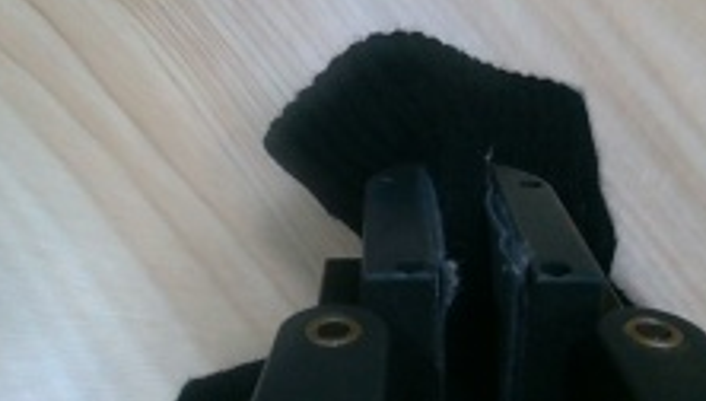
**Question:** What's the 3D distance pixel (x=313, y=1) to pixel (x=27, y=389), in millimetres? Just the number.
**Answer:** 93

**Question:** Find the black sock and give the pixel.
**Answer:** (x=434, y=112)

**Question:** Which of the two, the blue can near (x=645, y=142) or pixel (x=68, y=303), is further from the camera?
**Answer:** not in the image

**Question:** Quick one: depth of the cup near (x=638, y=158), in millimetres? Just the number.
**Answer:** no cup in this image

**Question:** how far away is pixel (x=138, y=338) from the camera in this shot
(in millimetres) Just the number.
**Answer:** 122

